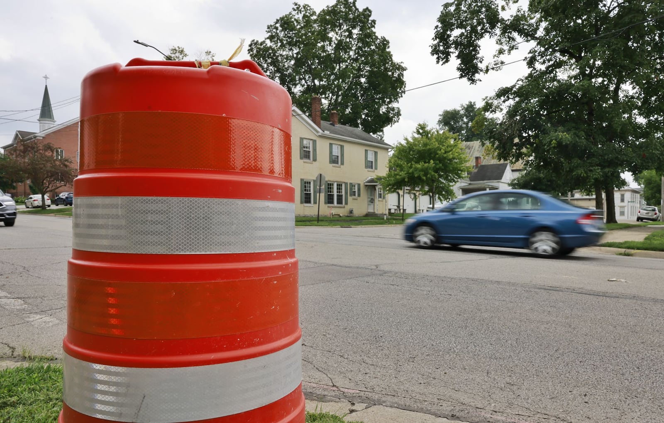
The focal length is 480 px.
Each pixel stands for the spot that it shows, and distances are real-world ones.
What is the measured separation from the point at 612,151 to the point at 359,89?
31.7 metres

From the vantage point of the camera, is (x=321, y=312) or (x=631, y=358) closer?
(x=631, y=358)

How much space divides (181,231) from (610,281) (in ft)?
24.2

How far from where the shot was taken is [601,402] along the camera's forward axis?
2.94 m

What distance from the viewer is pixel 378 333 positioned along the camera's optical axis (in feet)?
14.4

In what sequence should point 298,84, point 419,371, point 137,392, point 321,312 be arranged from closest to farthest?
point 137,392 → point 419,371 → point 321,312 → point 298,84

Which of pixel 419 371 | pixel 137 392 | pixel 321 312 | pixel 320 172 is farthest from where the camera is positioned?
pixel 320 172

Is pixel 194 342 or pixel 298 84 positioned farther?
pixel 298 84

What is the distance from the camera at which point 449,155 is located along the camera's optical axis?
34188 mm

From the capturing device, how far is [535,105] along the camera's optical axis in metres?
23.8

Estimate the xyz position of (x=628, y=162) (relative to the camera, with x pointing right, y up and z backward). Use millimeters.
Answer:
(14194, 2327, -22906)

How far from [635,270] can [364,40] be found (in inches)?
1820

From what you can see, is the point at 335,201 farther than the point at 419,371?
Yes

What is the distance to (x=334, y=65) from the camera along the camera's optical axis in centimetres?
4912

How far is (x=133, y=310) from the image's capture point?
57.4 inches

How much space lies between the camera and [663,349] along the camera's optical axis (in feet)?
12.9

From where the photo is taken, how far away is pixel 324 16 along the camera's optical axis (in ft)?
160

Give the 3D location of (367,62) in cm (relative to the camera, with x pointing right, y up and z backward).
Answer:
(377, 1568, -5016)

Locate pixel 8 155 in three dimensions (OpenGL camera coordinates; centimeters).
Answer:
(-3169, 548, -4675)

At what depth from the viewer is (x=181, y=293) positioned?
1459 millimetres

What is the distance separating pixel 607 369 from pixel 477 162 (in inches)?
2523

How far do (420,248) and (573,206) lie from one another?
3634 millimetres

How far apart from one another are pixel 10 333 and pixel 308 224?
2034 cm
